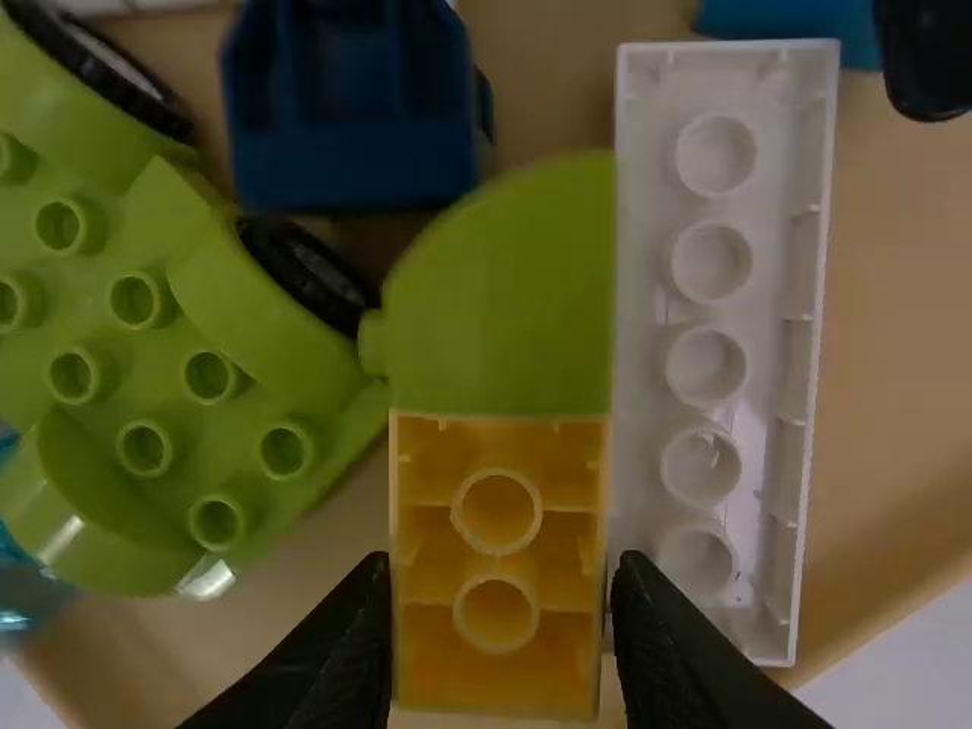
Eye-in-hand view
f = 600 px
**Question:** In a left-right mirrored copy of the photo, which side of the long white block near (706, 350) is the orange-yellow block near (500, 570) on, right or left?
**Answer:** Right.

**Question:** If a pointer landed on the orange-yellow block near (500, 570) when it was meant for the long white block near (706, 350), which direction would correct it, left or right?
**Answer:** Right.

